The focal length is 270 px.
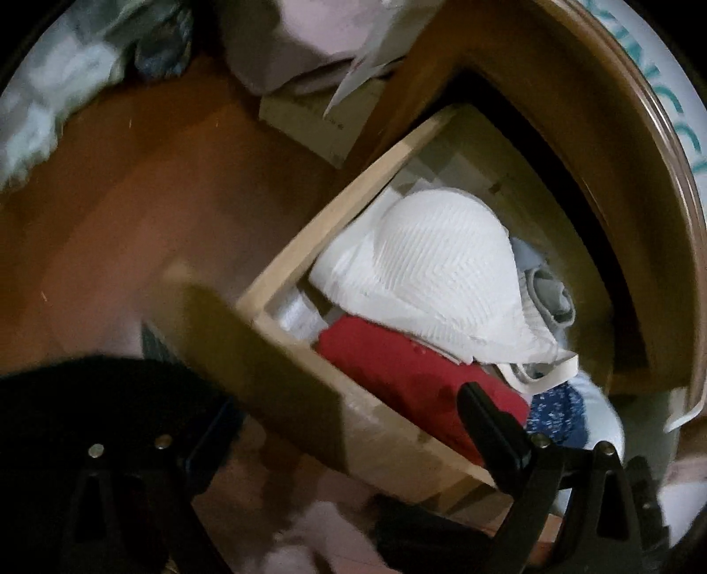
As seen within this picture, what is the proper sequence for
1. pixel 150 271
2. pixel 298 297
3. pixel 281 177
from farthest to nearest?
pixel 281 177, pixel 150 271, pixel 298 297

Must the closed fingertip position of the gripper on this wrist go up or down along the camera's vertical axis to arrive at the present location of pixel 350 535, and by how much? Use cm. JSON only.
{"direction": "down", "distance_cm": 43.1}

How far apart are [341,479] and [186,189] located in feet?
2.06

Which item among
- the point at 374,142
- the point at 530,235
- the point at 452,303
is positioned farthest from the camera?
the point at 530,235

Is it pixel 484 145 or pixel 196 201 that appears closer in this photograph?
pixel 484 145

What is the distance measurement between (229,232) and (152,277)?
16.3 centimetres

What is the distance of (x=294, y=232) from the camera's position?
487 mm

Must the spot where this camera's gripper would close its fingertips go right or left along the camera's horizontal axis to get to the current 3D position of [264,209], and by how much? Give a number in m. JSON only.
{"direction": "left", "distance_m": 0.163}

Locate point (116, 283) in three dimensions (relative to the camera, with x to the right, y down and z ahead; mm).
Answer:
(-423, -37, 356)

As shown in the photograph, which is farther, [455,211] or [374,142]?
[374,142]

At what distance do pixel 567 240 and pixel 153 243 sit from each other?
25.94 inches

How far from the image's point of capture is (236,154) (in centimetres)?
47.7

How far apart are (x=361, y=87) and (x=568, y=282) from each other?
434mm

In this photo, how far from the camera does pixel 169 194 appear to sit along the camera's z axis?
1.369ft

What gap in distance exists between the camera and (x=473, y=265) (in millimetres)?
137

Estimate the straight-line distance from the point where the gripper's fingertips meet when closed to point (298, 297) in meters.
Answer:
0.06

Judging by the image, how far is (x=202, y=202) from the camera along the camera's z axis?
1.436ft

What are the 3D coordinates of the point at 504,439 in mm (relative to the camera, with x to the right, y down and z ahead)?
(48, 42, 66)

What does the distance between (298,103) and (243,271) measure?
0.35m

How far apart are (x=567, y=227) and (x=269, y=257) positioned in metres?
0.47

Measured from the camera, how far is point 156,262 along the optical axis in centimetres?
39.1

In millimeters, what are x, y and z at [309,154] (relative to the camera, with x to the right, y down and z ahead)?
(-88, -330, 531)

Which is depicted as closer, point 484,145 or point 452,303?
point 452,303

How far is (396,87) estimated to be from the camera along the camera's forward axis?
0.16 metres

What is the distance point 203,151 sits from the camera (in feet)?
1.49

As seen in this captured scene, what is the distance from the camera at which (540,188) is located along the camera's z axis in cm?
24.0

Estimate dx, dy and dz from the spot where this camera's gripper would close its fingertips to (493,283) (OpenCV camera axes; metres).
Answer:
(0.082, -0.047, 0.008)
